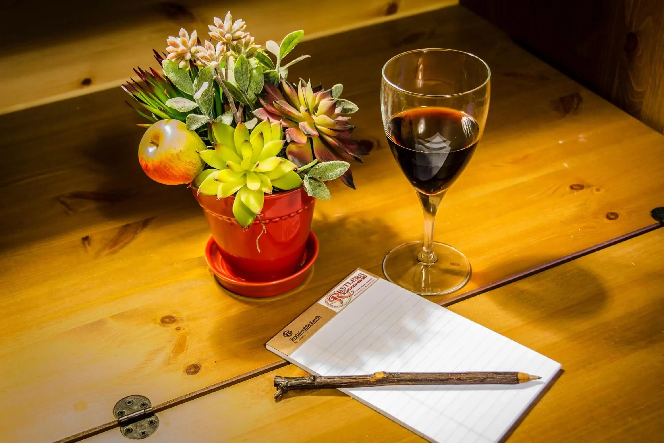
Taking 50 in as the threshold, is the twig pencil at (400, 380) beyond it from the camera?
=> no
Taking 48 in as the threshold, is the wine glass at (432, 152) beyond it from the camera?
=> no
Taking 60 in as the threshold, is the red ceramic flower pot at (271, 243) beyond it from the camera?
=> no
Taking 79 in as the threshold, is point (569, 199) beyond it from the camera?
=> no
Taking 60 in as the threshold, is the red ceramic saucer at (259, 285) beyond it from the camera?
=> no
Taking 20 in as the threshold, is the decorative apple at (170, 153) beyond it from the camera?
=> yes
